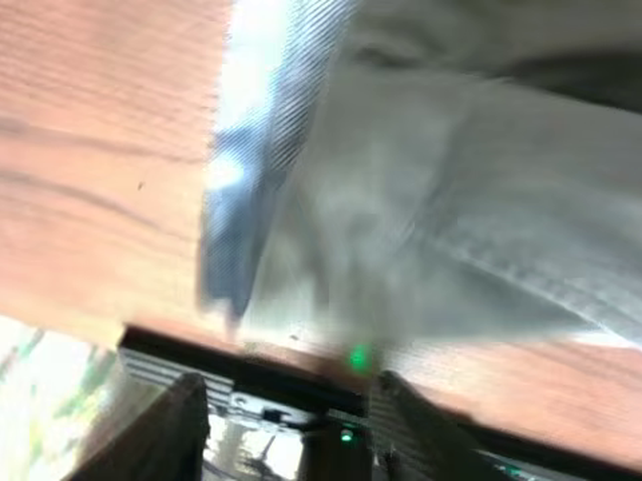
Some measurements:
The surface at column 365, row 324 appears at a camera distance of 29.6 cm.
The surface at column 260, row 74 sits 18.2 cm from the camera.
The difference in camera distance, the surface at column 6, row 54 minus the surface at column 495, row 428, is -17.8 cm.
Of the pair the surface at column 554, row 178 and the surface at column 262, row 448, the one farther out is the surface at column 262, row 448.
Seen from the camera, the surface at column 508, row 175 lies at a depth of 19.4 cm.
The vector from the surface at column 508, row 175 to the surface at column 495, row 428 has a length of 26.4 cm.
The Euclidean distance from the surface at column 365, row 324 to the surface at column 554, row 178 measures 15.1 cm.
